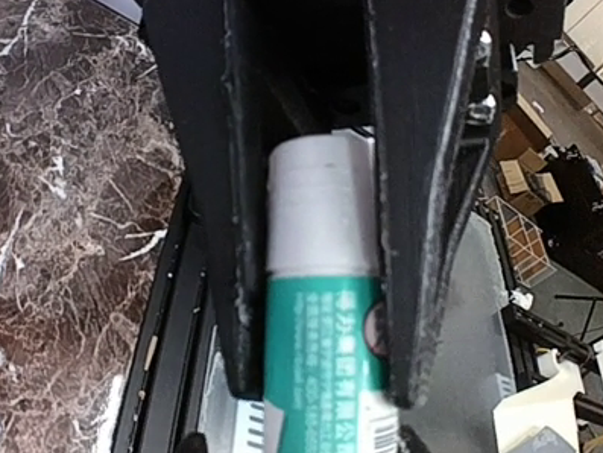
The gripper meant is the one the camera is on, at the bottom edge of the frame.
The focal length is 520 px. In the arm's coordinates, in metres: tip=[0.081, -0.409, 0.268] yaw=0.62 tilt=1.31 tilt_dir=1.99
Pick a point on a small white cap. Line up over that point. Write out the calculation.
Small white cap: at (322, 174)
Going straight down, the gripper lands at: (300, 452)
Error right in the picture ≈ -0.024 m, after correcting for the viewing angle (in raw pixels, the point is right of the landing spot)
Error up in the picture ≈ 0.030 m
Picture right, in the arm's axes = (cos(yaw), sin(yaw)) = (cos(0.62), sin(0.62)) = (0.814, 0.581)
Picture up, in the arm's axes = (-sin(yaw), cos(yaw)) = (-0.581, 0.814)
Move = error right · picture right + error up · picture up = -0.024 · (0.814, 0.581) + 0.030 · (-0.581, 0.814) = (-0.037, 0.010) m
New position = tip + move = (0.081, -0.409) + (-0.037, 0.010) = (0.044, -0.399) m
Length of the move = √((-0.037)² + 0.010²) = 0.038 m
Lined up already (within 0.02 m)? 0.038 ≥ 0.02, so no
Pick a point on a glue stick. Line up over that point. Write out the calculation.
Glue stick: at (328, 415)
Going straight down, the gripper lands at: (300, 452)
Error right in the picture ≈ -0.012 m, after correcting for the viewing angle (in raw pixels, the point is right of the landing spot)
Error up in the picture ≈ -0.003 m
Picture right, in the arm's axes = (cos(yaw), sin(yaw)) = (cos(0.62), sin(0.62)) = (0.814, 0.581)
Picture up, in the arm's axes = (-sin(yaw), cos(yaw)) = (-0.581, 0.814)
Move = error right · picture right + error up · picture up = -0.012 · (0.814, 0.581) + (-0.003) · (-0.581, 0.814) = (-0.008, -0.009) m
New position = tip + move = (0.081, -0.409) + (-0.008, -0.009) = (0.073, -0.418) m
Length of the move = √((-0.008)² + (-0.009)²) = 0.012 m
Lined up already (within 0.02 m)? 0.012 < 0.02, so yes
